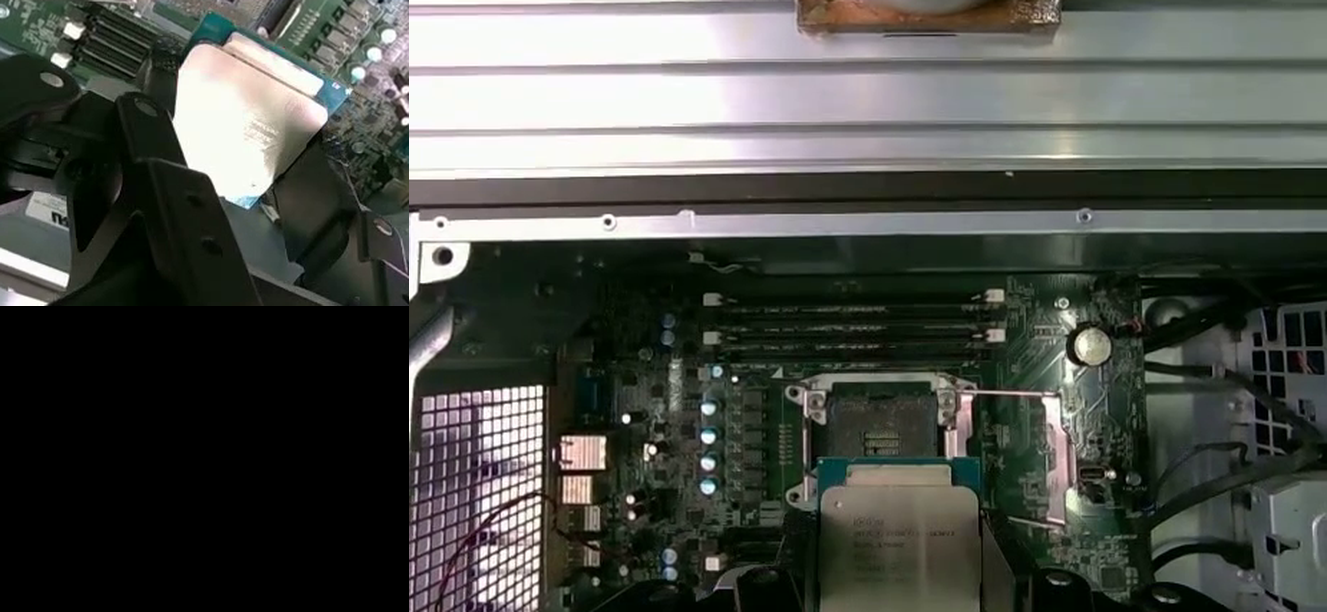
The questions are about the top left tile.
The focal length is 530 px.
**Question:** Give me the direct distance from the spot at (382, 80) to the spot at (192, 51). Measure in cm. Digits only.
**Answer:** 20.8

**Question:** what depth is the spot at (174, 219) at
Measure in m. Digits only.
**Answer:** 0.078

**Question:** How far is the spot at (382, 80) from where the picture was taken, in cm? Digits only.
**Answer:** 31.2

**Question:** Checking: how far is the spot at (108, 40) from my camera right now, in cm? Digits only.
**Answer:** 29.8

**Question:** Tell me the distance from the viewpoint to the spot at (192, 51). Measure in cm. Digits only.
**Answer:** 13.5

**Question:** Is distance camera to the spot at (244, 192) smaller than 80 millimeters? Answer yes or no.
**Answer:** no

